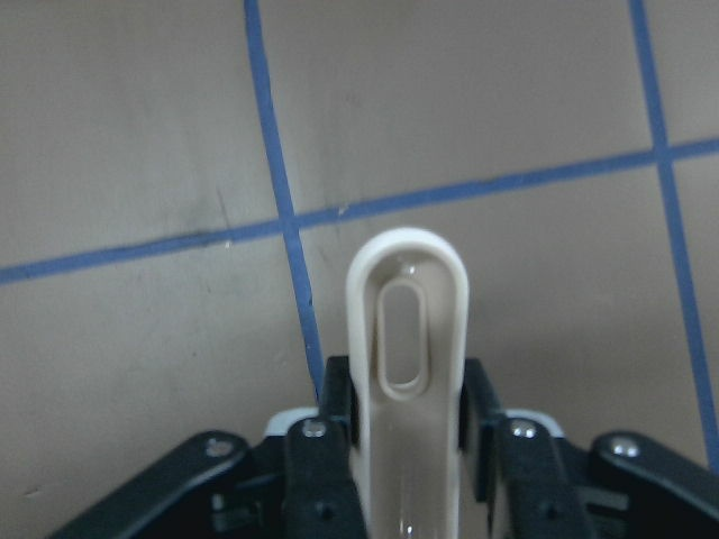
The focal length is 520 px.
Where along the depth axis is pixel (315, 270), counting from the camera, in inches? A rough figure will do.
Roughly 12 in.
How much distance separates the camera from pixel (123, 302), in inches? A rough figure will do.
12 in.
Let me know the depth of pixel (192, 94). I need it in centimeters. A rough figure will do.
I'd estimate 32 cm.
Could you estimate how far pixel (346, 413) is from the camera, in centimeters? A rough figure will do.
Approximately 12 cm.
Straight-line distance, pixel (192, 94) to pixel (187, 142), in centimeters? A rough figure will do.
Estimated: 3 cm.
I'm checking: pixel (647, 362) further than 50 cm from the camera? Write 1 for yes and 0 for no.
0
